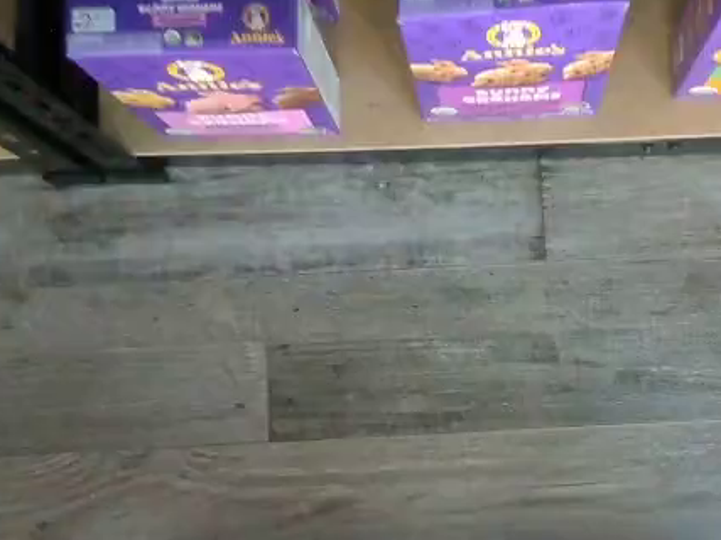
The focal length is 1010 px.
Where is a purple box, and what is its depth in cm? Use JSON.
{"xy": [208, 59], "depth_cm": 61.9}
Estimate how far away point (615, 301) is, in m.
0.86
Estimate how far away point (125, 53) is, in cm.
60.9
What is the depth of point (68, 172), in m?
0.86
